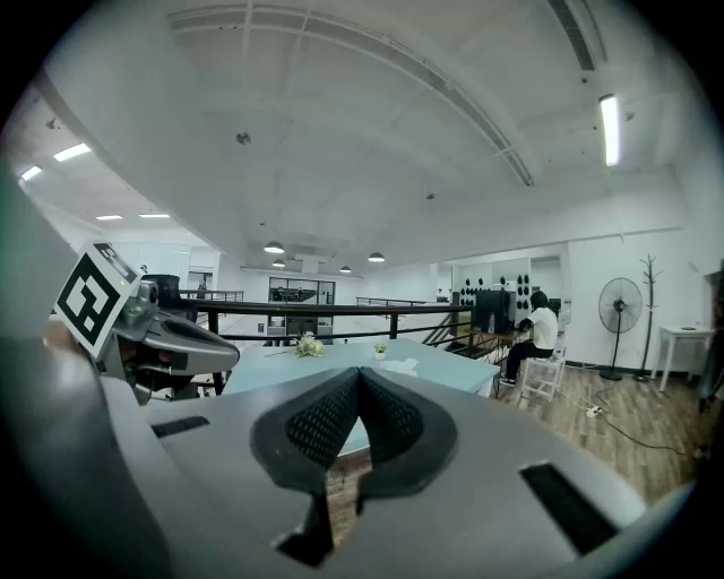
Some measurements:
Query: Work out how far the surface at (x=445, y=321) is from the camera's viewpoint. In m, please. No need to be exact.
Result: around 3.92 m
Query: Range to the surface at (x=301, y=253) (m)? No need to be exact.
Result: around 6.69 m
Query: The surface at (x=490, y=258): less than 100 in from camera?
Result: nope
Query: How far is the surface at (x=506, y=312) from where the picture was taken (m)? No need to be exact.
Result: around 1.61 m
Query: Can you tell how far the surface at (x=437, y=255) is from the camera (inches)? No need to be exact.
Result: around 170 in
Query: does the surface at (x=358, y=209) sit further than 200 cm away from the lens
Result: yep
